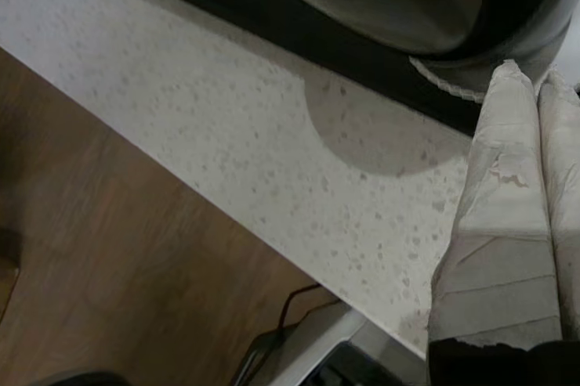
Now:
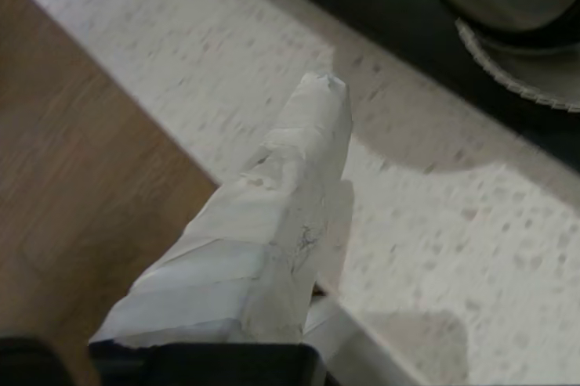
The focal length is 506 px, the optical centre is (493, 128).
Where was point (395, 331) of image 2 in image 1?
[392, 317]
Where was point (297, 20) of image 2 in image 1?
[269, 59]
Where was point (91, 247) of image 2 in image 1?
[147, 284]
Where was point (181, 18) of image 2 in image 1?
[170, 74]
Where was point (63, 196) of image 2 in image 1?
[112, 242]
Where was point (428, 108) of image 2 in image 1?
[391, 120]
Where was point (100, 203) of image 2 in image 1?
[147, 243]
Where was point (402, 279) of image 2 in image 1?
[392, 271]
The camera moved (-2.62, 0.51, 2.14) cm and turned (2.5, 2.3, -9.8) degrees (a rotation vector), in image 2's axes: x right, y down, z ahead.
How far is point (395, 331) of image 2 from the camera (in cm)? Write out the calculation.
Same point in image 1: (392, 317)
Lens distortion: small
Corrected for the turn = (392, 317) rotated by (-2.5, -2.3, 9.8) degrees = (335, 322)
Parallax in x = 335 - 395 = -60 px
Pixels from centre = 335 - 493 = -158 px
Depth = (focal length * move right - pixels from centre * move ahead) / parallax = (506 * (-2.62) - (-158) * 2.14) / (-60) = (-1325.72 - (-338.12)) / (-60) = -987.6 / (-60) = 16.5 cm
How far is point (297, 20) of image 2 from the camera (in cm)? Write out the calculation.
Same point in image 1: (269, 59)
Lens distortion: small
Corrected for the turn = (269, 59) rotated by (-2.5, -2.3, 9.8) degrees = (259, 41)
Parallax in x = 259 - 297 = -38 px
Pixels from centre = 259 - 493 = -234 px
Depth = (focal length * move right - pixels from centre * move ahead) / parallax = (506 * (-2.62) - (-234) * 2.14) / (-38) = (-1325.72 - (-500.76)) / (-38) = -824.96 / (-38) = 21.7 cm
